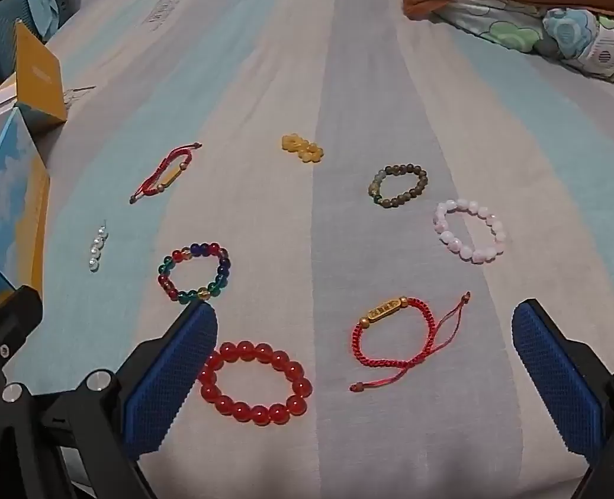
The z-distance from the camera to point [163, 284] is 30 cm.
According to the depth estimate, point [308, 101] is 48 cm from the camera.
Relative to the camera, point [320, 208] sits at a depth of 35 cm.
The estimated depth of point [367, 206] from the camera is 35 cm.
